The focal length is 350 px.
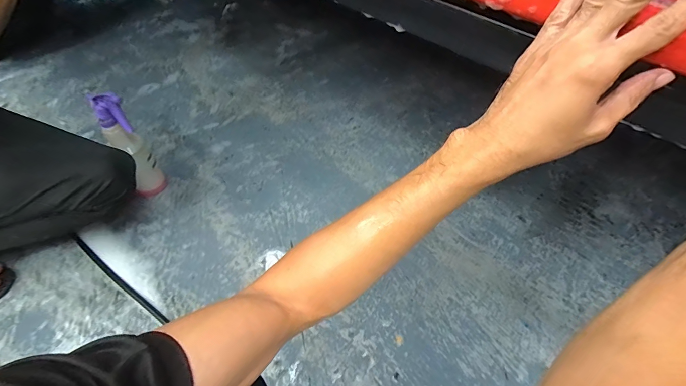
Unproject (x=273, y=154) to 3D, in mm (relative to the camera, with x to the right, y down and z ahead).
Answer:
(-208, -116, 1059)

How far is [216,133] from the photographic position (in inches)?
43.28

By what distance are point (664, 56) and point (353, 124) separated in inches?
35.15

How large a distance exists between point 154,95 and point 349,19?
0.778 meters

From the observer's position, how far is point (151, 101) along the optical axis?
1159 mm

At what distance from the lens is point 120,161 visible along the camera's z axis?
0.706 m

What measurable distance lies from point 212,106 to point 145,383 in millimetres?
1068

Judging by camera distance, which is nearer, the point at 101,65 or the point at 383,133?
the point at 383,133

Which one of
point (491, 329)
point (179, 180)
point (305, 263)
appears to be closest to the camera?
point (305, 263)

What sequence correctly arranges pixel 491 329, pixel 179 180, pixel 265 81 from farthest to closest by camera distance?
pixel 265 81 → pixel 179 180 → pixel 491 329

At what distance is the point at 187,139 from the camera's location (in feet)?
3.501

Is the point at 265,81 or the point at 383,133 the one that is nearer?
the point at 383,133

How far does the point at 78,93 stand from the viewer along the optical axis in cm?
118.3

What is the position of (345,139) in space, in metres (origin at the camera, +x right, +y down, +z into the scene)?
(0.009, -0.165, 1.094)

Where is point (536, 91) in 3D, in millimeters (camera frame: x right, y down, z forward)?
(143, -75, 263)

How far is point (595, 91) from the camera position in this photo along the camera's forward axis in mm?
241

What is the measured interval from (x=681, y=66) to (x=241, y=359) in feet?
1.332

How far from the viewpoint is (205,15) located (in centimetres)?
142.6

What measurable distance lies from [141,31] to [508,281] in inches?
59.84

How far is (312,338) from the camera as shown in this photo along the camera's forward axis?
76.4 cm

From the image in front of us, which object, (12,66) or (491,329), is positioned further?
(12,66)

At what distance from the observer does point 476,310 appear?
2.656 feet

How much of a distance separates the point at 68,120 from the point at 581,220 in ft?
5.108
